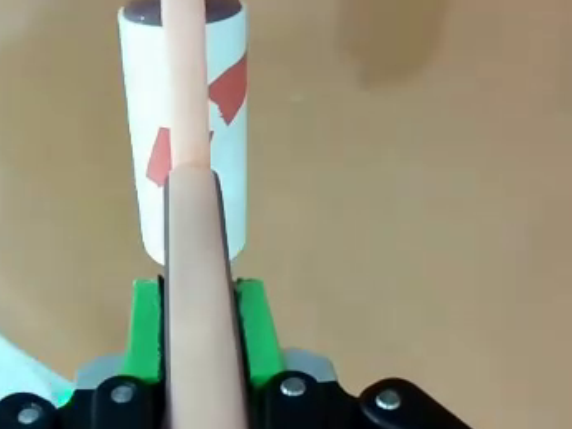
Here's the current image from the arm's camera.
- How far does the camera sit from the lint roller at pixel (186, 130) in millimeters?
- Approximately 167 millimeters.
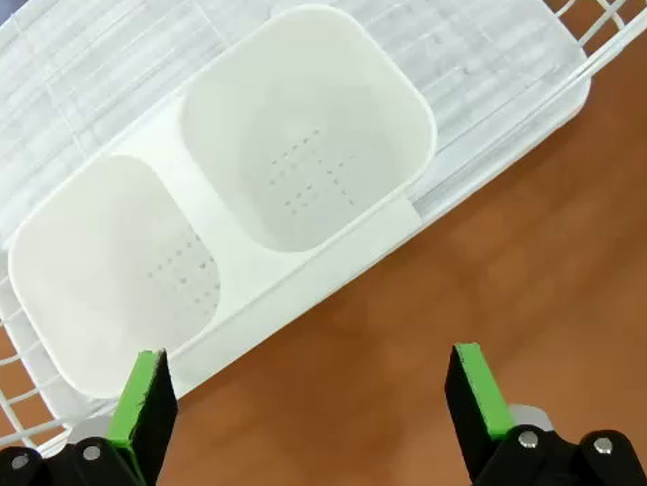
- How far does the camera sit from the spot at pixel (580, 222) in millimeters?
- Approximately 279 millimeters.
